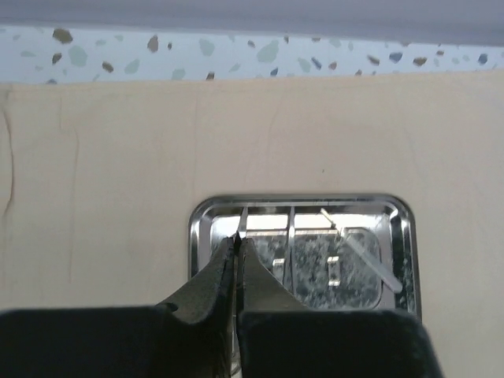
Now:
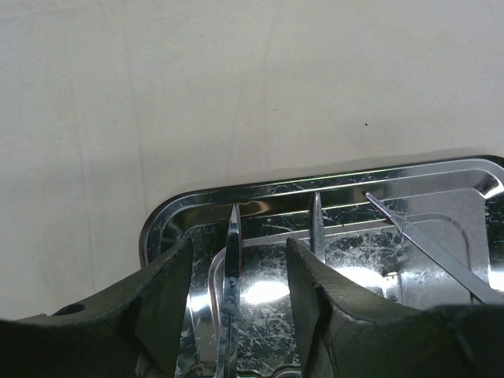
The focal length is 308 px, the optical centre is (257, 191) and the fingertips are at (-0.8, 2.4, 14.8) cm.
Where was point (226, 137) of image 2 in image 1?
[244, 169]
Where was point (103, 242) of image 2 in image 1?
[163, 223]
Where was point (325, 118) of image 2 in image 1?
[301, 164]
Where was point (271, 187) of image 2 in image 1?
[266, 199]
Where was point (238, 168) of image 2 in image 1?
[248, 187]
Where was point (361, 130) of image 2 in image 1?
[321, 173]
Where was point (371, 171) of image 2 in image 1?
[324, 197]
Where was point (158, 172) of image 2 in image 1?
[201, 185]
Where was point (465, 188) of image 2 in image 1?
[379, 212]
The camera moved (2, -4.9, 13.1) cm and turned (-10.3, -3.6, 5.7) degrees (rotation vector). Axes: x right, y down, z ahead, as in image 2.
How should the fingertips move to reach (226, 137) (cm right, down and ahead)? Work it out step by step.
Same point in image 1: (244, 169)
Lens distortion: small
Without the rotation = (244, 169) rotated by (10.3, 3.6, -5.7) degrees = (258, 113)
Parallax in x = 258 − 226 = 32 px
Pixels from centre = 258 − 257 = 1 px
Depth = (focal length × move right − pixels from centre × move ahead) / parallax = (308 × 2 − 1 × 13.1) / 32 = (616 − 13.1) / 32 = 602.9 / 32 = 18.8 cm
Right of the camera = (x − centre x) × depth / focal length = (226 − 257) × 18.8 / 308 = -1.9 cm
Down from the camera = (y − centre y) × depth / focal length = (137 − 191) × 18.8 / 308 = -3.3 cm
From the fingertips = (right, down, depth) − fingertips = (-1.9, -3.3, 18.8) − (-0.8, 2.4, 14.8) = (-1.1, -5.7, 4.0) cm
Between the fingers? no
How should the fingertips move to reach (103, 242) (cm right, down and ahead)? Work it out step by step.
Same point in image 1: (163, 223)
Lens distortion: small
Without the rotation = (163, 223) rotated by (10.3, 3.6, -5.7) degrees = (185, 176)
Parallax in x = 185 − 103 = 82 px
Pixels from centre = 185 − 257 = -72 px
Depth = (focal length × move right − pixels from centre × move ahead) / parallax = (308 × 2 − (-72) × 13.1) / 82 = (616 − (-943.2)) / 82 = 1559.2 / 82 = 19.0 cm
Right of the camera = (x − centre x) × depth / focal length = (103 − 257) × 19.0 / 308 = -9.5 cm
Down from the camera = (y − centre y) × depth / focal length = (242 − 191) × 19.0 / 308 = 3.1 cm
From the fingertips = (right, down, depth) − fingertips = (-9.5, 3.1, 19.0) − (-0.8, 2.4, 14.8) = (-8.7, 0.7, 4.2) cm
Between the fingers? no
